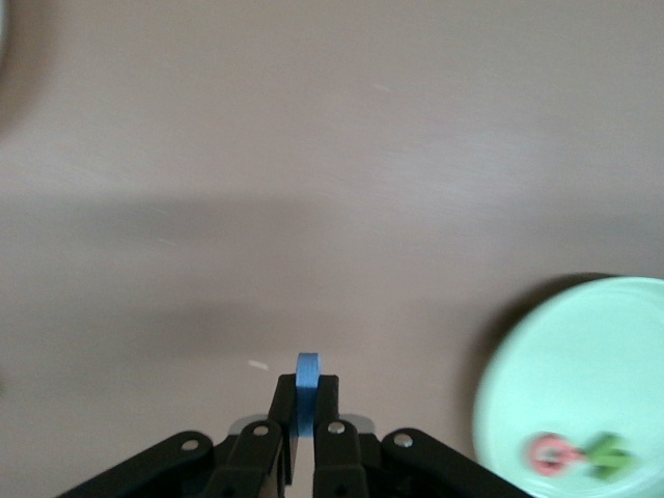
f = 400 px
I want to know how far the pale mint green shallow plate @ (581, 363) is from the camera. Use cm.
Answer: 29.6 centimeters.
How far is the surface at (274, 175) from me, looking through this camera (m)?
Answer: 0.276 meters.
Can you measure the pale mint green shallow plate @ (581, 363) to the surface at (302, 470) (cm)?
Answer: 22.4 centimeters.
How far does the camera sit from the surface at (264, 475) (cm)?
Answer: 9.1 centimeters.
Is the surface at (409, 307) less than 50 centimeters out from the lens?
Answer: Yes.
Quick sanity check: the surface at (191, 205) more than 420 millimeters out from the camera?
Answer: No.
